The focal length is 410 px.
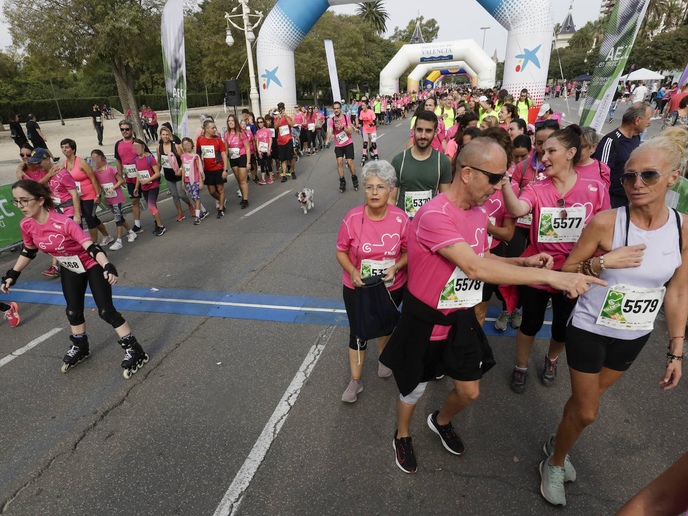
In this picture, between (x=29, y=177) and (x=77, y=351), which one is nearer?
(x=77, y=351)

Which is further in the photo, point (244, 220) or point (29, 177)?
point (244, 220)

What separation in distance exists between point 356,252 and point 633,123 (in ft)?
12.1

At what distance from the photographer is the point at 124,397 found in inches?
137

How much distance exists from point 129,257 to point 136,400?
401cm

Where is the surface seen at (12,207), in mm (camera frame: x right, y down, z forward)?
(-6094, -929, 7248)

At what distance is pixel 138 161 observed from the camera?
7357 mm

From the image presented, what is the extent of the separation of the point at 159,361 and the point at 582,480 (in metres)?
3.64

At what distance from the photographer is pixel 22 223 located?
3.51 metres

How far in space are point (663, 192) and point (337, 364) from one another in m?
2.77

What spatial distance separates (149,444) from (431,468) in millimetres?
2042

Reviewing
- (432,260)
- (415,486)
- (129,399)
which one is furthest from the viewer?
(129,399)

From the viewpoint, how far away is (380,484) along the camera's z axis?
2.59 meters

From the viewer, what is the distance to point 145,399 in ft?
11.3

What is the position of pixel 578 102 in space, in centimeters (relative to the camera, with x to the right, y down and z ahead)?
(2417, -1611, 4271)

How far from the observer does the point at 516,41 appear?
610 inches

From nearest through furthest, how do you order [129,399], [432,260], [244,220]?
[432,260] → [129,399] → [244,220]

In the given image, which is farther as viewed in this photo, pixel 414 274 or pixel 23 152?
pixel 23 152

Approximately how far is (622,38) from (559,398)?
23.9 ft

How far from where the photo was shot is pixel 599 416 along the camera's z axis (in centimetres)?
311

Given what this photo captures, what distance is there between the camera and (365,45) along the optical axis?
2106 inches

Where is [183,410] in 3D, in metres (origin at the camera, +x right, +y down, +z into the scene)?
(-1.32, 1.25, 3.29)

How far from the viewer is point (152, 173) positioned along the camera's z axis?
747 cm
